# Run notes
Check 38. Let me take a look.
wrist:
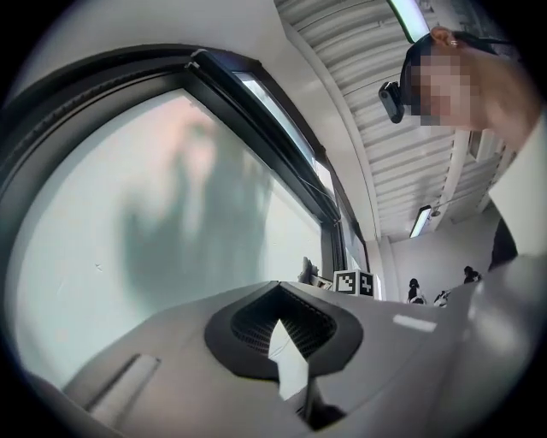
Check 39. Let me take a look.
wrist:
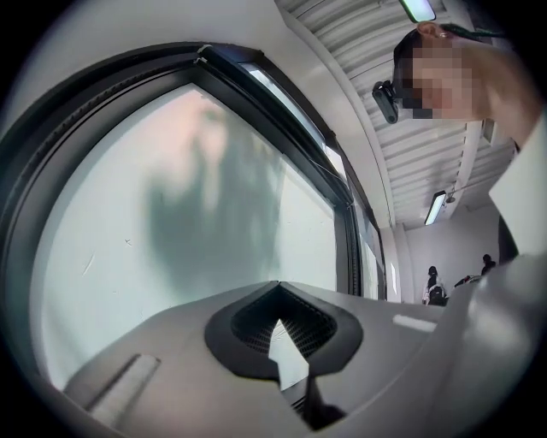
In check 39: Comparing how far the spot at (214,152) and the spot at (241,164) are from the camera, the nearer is the spot at (214,152).
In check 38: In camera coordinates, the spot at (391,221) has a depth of 233.9 cm.
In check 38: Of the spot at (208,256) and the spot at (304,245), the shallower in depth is the spot at (208,256).
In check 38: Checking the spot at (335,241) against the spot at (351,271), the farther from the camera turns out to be the spot at (335,241).
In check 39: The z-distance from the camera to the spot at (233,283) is 21.9 cm.
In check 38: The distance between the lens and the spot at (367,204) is 177.5 cm.
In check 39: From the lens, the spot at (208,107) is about 26.2 cm away.
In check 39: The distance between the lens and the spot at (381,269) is 184.8 cm.
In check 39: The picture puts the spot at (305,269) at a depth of 37.5 cm.
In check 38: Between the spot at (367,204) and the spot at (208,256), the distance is 222.8 cm.
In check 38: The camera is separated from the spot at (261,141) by 34.0 cm.
